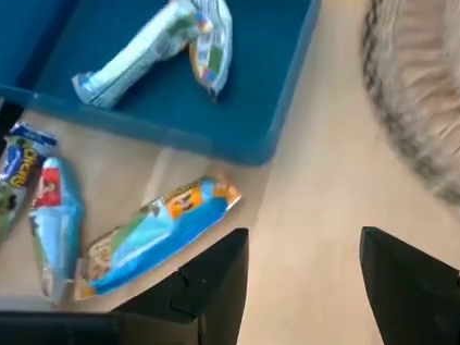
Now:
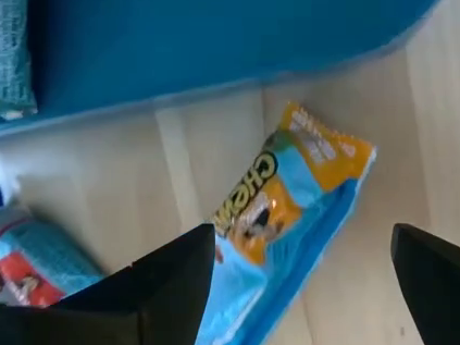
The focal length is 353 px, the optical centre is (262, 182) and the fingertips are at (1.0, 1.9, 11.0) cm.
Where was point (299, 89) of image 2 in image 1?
[225, 165]
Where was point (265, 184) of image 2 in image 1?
[193, 188]
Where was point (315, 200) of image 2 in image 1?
[209, 198]
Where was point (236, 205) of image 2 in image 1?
[178, 191]
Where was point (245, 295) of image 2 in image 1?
[158, 230]
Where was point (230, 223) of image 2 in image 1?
[171, 197]
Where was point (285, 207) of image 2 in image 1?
[197, 198]
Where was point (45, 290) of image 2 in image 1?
[57, 194]
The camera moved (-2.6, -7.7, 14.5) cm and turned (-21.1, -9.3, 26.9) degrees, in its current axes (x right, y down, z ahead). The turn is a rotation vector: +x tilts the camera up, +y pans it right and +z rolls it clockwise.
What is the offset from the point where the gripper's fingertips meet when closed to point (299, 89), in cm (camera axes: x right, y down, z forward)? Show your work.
Same point in image 1: (225, 165)
Lens distortion: small
Corrected for the turn = (225, 165) rotated by (21.1, 9.3, -26.9) degrees = (244, 38)
Shift in x = 244 − 299 = -55 px
Pixels from centre = 244 − 262 = -18 px
Depth = (focal length × move right − pixels from centre × move ahead) / shift = (353 × (-2.6) − (-18) × 14.5) / (-55) = (-917.8 − (-261)) / (-55) = -656.8 / (-55) = 11.9 cm
Right of the camera = (x − centre x) × depth / focal length = (299 − 262) × 11.9 / 353 = 1.2 cm
Down from the camera = (y − centre y) × depth / focal length = (89 − 182) × 11.9 / 353 = -3.1 cm
From the fingertips = (right, down, depth) − fingertips = (1.2, -3.1, 11.9) − (1.0, 1.9, 11.0) = (0.2, -5.0, 0.9) cm
Between the fingers? no
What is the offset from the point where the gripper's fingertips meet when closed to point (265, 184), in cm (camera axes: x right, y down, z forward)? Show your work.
Same point in image 1: (193, 188)
Lens distortion: small
Corrected for the turn = (193, 188) rotated by (21.1, 9.3, -26.9) degrees = (227, 78)
Shift in y = 78 − 184 = -106 px
Pixels from centre = 78 − 182 = -104 px
Depth = (focal length × move down − pixels from centre × move ahead) / shift = (353 × (-7.7) − (-104) × 14.5) / (-106) = (-2718.1 − (-1508)) / (-106) = -1210.1 / (-106) = 11.4 cm
Right of the camera = (x − centre x) × depth / focal length = (265 − 262) × 11.4 / 353 = 0.1 cm
Down from the camera = (y − centre y) × depth / focal length = (184 − 182) × 11.4 / 353 = 0.1 cm
From the fingertips = (right, down, depth) − fingertips = (0.1, 0.1, 11.4) − (1.0, 1.9, 11.0) = (-0.9, -1.8, 0.4) cm
Between the fingers? maybe
